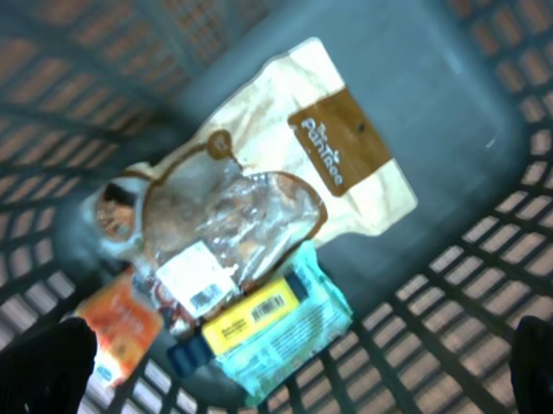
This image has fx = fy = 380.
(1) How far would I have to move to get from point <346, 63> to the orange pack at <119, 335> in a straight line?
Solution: Straight line: 26.8 cm.
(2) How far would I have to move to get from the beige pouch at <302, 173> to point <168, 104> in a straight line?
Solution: Straight line: 11.1 cm.
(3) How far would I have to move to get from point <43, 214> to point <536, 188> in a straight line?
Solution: Straight line: 36.7 cm.
